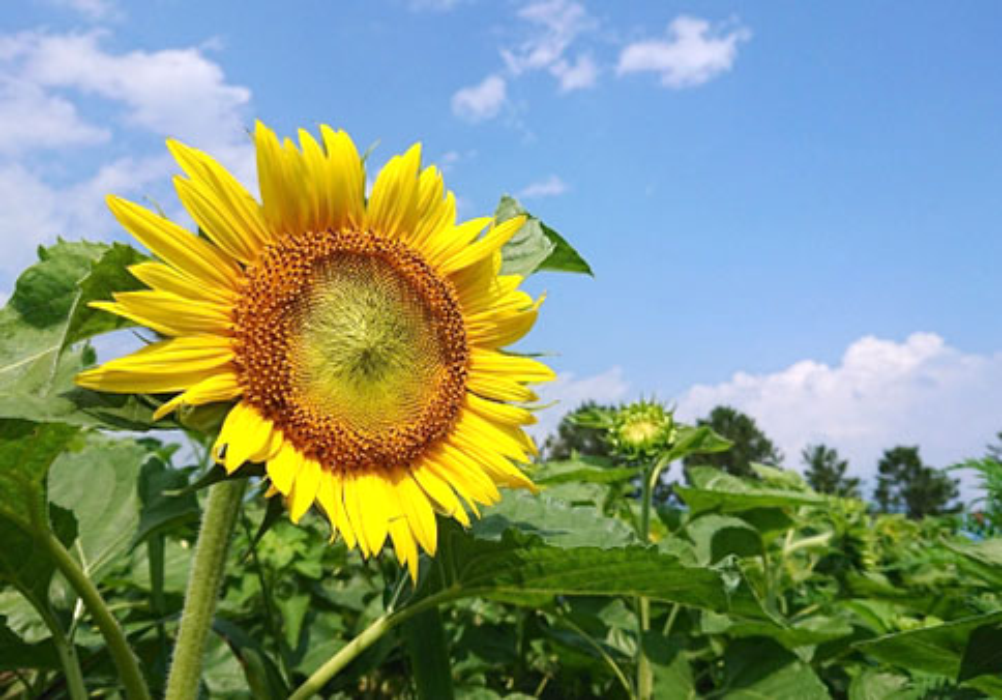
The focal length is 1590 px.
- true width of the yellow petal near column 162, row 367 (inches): 0.8
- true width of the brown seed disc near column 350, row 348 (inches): 4.4
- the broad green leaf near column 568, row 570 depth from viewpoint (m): 0.708
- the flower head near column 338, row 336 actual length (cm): 21.9
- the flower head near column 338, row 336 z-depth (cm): 68.9
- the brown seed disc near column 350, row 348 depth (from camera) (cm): 68.9
